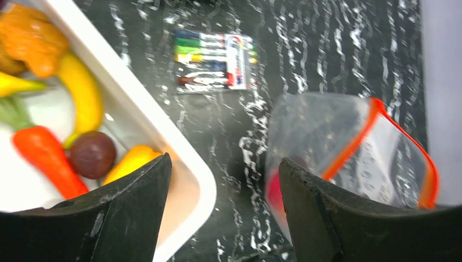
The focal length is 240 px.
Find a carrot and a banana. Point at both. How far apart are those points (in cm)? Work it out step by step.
Carrot: pixel (46, 158), depth ≈ 28.0 cm
Banana: pixel (81, 92), depth ≈ 29.5 cm
Offset in the image plane ≈ 8.8 cm
Depth offset = 29.5 - 28.0 = 1.5 cm
Distance = sqrt(offset in the image plane^2 + depth offset^2) = sqrt(8.8^2 + 1.5^2) = 8.9 cm
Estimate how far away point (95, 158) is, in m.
0.284
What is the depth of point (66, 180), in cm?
28.8
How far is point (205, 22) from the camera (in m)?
0.394
